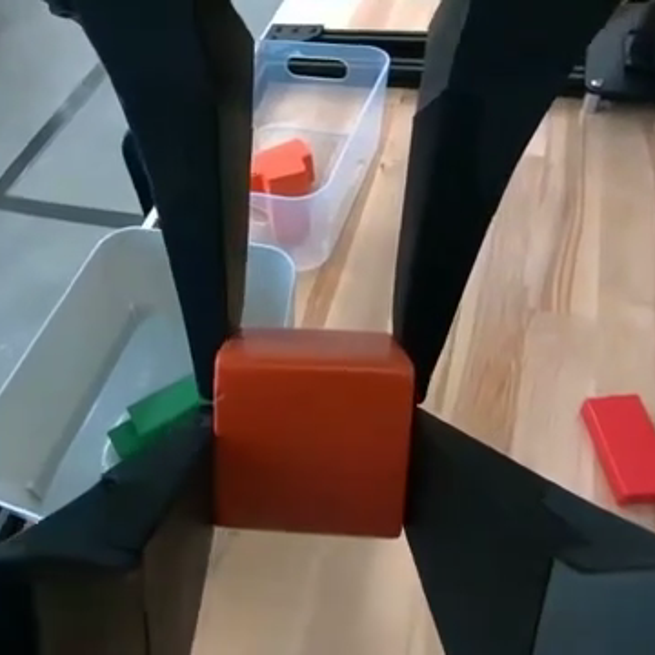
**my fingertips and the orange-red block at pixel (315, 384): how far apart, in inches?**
Estimated at 0.9 in.

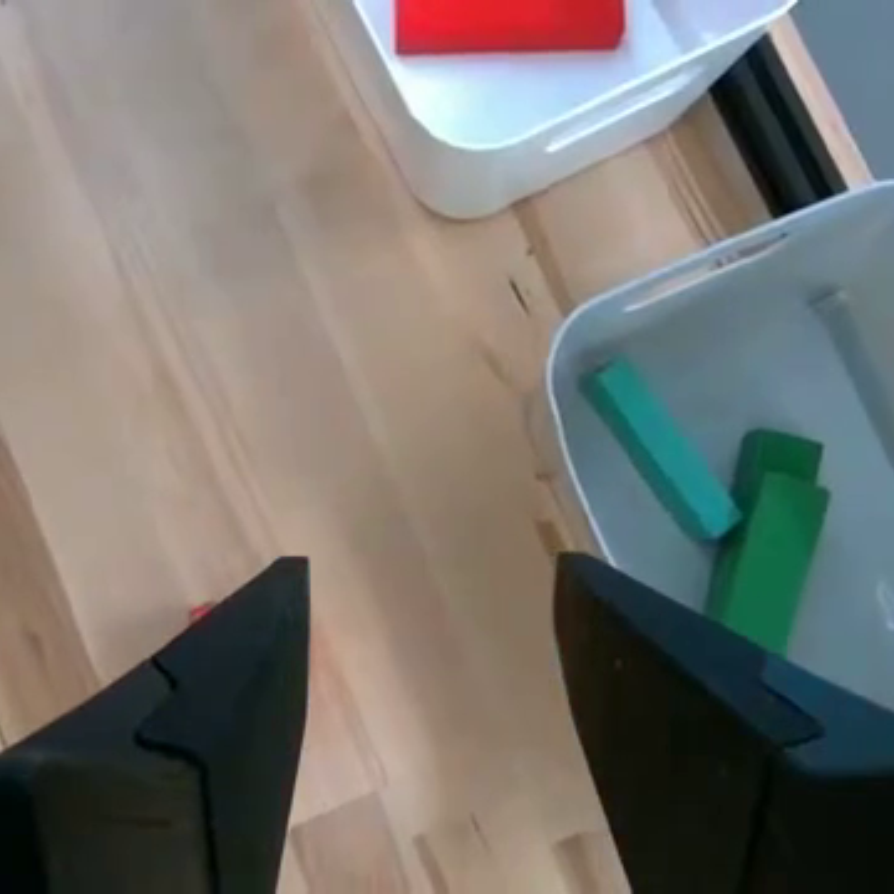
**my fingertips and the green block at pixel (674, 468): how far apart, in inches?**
Estimated at 8.2 in.

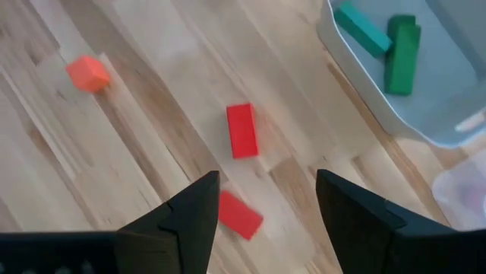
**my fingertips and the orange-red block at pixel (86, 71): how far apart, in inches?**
Estimated at 11.5 in.

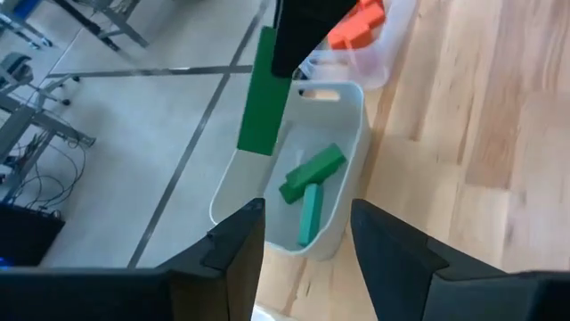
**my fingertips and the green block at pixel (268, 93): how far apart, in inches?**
Estimated at 3.6 in.

